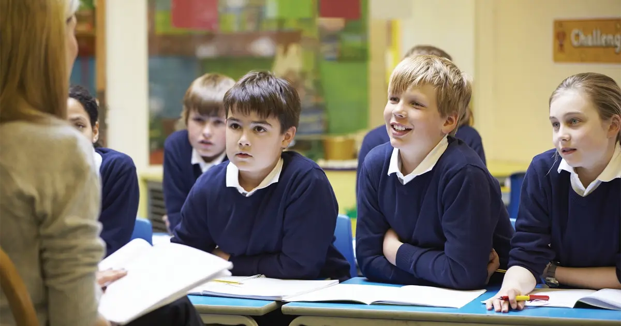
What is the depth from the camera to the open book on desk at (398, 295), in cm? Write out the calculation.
Edges: (286, 300), (485, 290)
Physical span across the view ≈ 39.2 cm
Span in pixels = √((485 − 286)² + (300 − 290)²) = 199 px
Focal length ≈ 1830 px
Depth = focal length × physical span / span in pixels = 1830 × 39.2 / 199 = 360.5 cm
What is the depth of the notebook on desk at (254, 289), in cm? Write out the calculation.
Edges: (189, 293), (338, 281)
Physical span across the view ≈ 30.2 cm
Span in pixels = √((338 − 189)² + (293 − 281)²) = 149 px
Depth = focal length × physical span / span in pixels = 1830 × 30.2 / 149 = 370.9 cm
